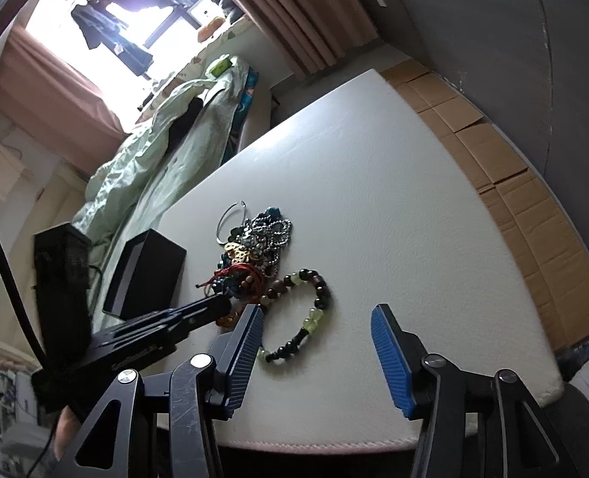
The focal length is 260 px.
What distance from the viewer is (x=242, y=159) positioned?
0.352 m

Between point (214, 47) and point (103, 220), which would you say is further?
point (214, 47)

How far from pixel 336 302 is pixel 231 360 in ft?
0.303

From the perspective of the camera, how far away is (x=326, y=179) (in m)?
0.219

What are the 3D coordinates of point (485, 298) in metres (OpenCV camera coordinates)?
(0.091, 0.028, 0.099)

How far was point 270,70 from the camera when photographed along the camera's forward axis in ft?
4.896

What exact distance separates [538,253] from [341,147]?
51.8 centimetres

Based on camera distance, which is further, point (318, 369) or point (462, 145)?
point (462, 145)

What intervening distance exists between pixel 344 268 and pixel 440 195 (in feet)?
0.253

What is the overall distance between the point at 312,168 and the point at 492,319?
195 millimetres

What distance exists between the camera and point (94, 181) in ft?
4.274

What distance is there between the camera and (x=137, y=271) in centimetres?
26.0

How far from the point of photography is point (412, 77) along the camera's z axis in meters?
0.933

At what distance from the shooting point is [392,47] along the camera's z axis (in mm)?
1181

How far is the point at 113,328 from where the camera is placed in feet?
0.613

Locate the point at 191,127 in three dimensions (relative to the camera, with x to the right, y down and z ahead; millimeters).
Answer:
(-352, -377, 783)

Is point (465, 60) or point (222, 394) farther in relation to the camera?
point (465, 60)
